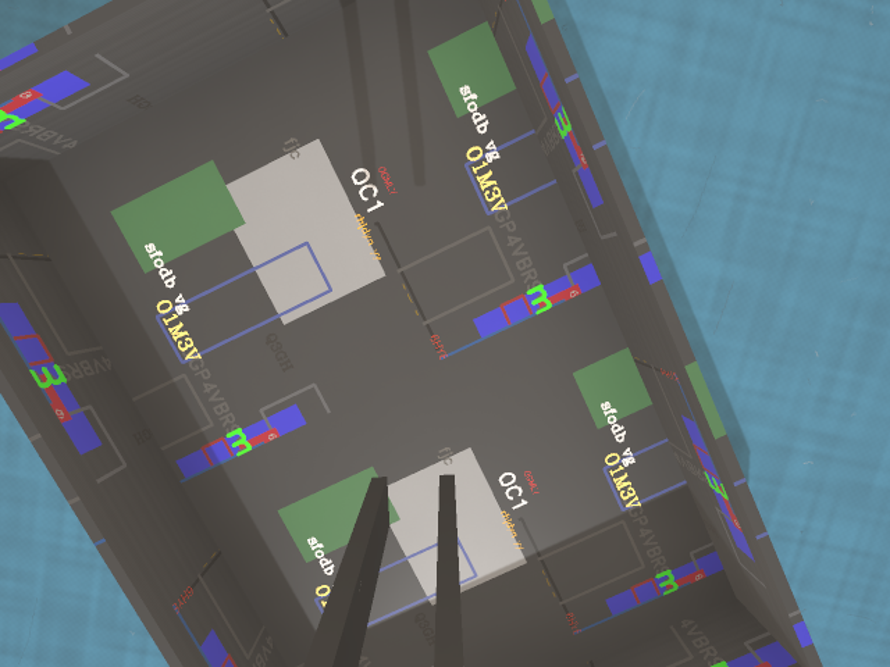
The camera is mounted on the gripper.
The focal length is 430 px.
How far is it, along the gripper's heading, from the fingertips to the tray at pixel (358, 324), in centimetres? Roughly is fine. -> 6 centimetres.
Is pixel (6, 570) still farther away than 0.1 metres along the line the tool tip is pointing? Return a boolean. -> False
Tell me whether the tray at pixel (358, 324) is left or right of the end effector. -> Left.
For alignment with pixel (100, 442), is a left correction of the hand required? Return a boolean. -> True
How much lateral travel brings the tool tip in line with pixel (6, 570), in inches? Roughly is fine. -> Left: 7 inches.
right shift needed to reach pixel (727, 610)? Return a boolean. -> True
